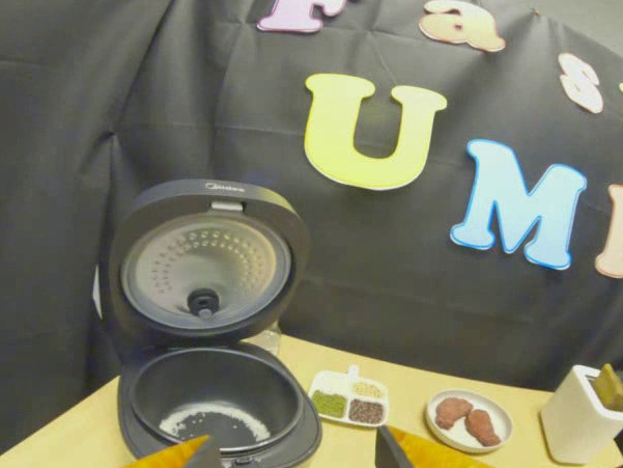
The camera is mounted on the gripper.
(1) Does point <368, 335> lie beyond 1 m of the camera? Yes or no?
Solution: no
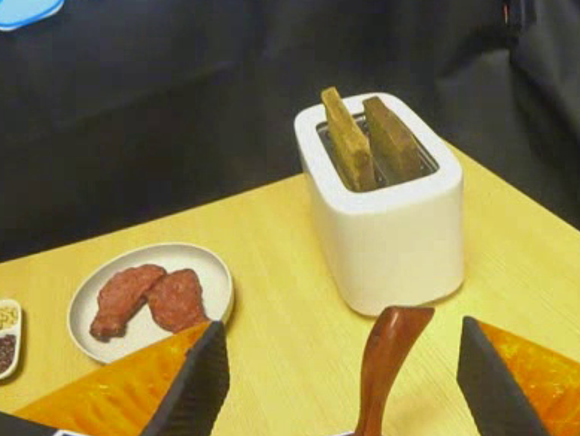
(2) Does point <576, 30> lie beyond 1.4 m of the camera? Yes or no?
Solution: no
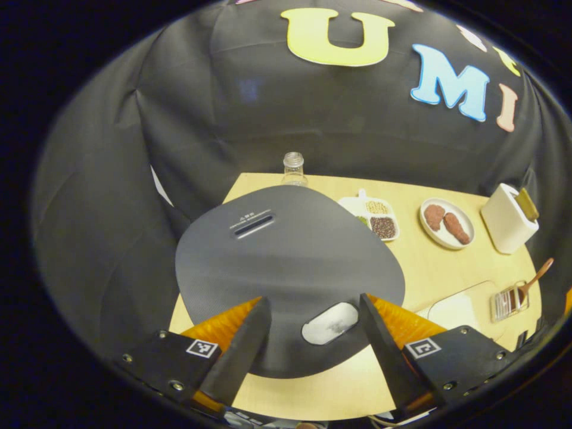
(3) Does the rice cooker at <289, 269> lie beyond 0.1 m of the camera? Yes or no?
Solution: yes
